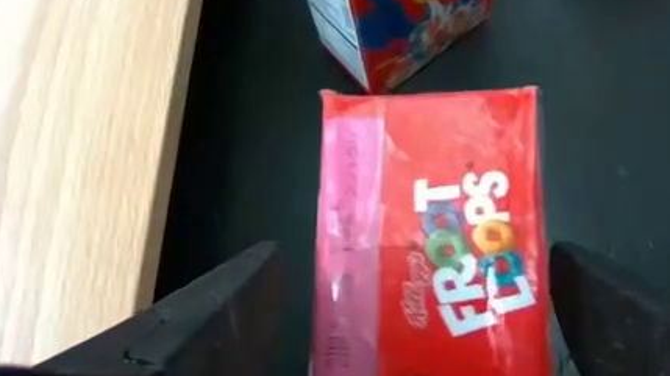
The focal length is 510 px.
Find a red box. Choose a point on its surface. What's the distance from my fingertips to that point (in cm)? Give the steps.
Where the fingertips would meet: pixel (418, 263), depth ≈ 11.0 cm
Red box: pixel (431, 354), depth ≈ 8.6 cm
Forward = object depth - fingertip depth = 8.6 - 11.0 = -2.4 cm
Right of the fingertips ≈ 0.0 cm
Down from the fingertips ≈ 1.2 cm
Distance = √(forward² + right² + down²) = √((-2.4)² + 0.0² + 1.2²) = 2.7 cm
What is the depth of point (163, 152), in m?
0.189
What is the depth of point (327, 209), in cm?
9.7
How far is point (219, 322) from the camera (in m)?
0.073
